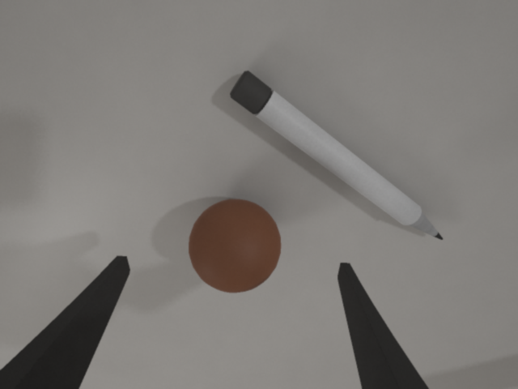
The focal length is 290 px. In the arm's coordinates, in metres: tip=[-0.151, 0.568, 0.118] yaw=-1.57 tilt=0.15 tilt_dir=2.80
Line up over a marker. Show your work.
Marker: pixel (327, 151)
Spot straight below the gripper: (243, 209)
Offset right in the image ~ 0.035 m
Offset up in the image ~ 0.042 m
Image right, in the arm's axes = (cos(yaw), sin(yaw)) = (cos(-1.57), sin(-1.57)) = (0.001, -1.000)
Image up, in the arm's axes = (-sin(yaw), cos(yaw)) = (1.000, 0.001)
Move = offset right * image right + offset up * image up = 0.035 * (0.001, -1.000) + 0.042 * (1.000, 0.001) = (0.042, -0.035) m
Goal = tip + move = (-0.151, 0.568) + (0.042, -0.035) = (-0.109, 0.533) m
Length of the move = sqrt(0.042**2 + (-0.035)**2) = 0.055 m
Already lined up (within 0.02 m)? 0.055 >= 0.02, so no
